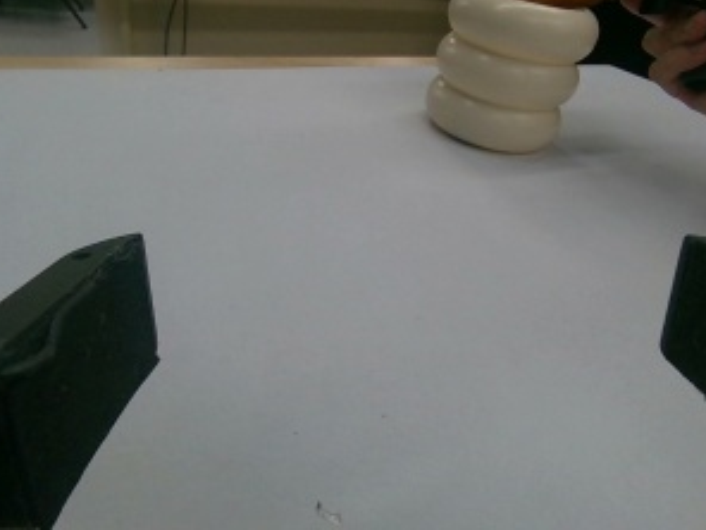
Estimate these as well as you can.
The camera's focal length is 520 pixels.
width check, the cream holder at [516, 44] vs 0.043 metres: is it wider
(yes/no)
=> Yes
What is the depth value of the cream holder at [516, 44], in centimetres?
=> 33.4 centimetres
